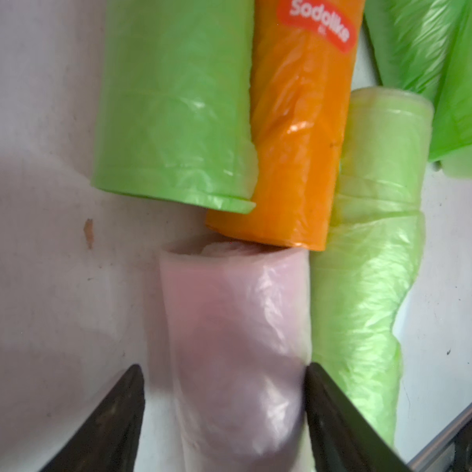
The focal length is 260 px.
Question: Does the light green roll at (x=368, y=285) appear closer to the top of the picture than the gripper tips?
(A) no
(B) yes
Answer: (B) yes

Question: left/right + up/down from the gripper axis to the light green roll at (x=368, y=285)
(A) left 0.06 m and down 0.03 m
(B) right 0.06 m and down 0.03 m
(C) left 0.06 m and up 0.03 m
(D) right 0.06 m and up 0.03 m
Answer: (D) right 0.06 m and up 0.03 m

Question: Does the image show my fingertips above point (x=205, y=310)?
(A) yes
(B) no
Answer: (B) no

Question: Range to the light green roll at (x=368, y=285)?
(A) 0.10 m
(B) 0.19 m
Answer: (A) 0.10 m

